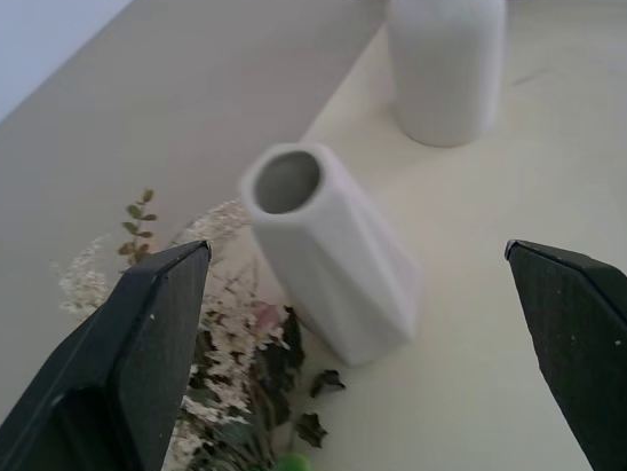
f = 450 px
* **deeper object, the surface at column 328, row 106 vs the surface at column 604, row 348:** The surface at column 328, row 106
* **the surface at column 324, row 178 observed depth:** 17.9 centimetres
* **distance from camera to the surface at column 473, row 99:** 32.3 centimetres
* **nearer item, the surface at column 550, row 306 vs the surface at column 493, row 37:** The surface at column 550, row 306
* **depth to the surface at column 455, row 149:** 33.2 centimetres
